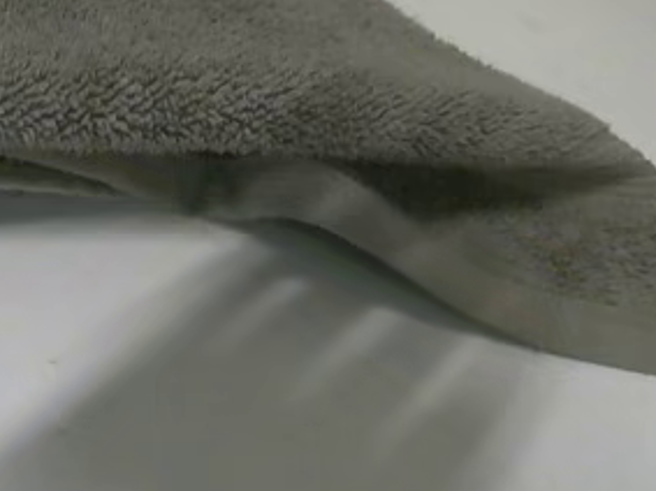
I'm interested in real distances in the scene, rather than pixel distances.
| pixel (508, 376)–pixel (103, 348) distance | 157 mm |
| dist pixel (15, 339) to pixel (330, 258) | 126 mm |
| distance pixel (135, 457) to pixel (93, 374) | 34 mm |
| pixel (508, 376) distance to camera | 367 mm |
| camera range to pixel (93, 374) | 320 mm |
| pixel (223, 339) depth from viewpoint | 341 mm |
| camera distance pixel (330, 258) minus pixel (15, 339) | 56 mm |
| pixel (135, 457) range from camera | 305 mm |
